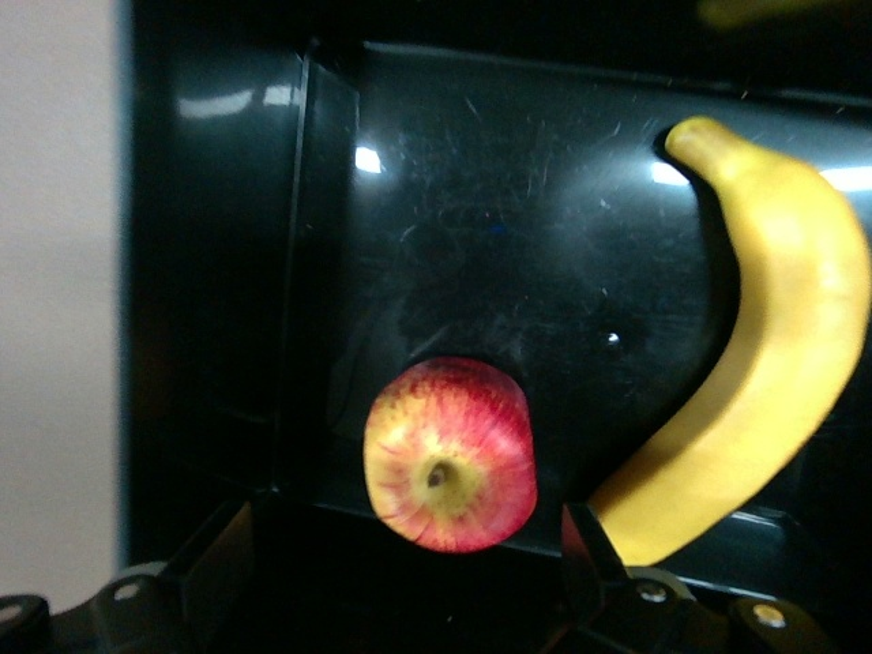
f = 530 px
The photo shows the banana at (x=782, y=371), relative to the apple, on the right.
best vertical move in the frame to get away from the banana: down
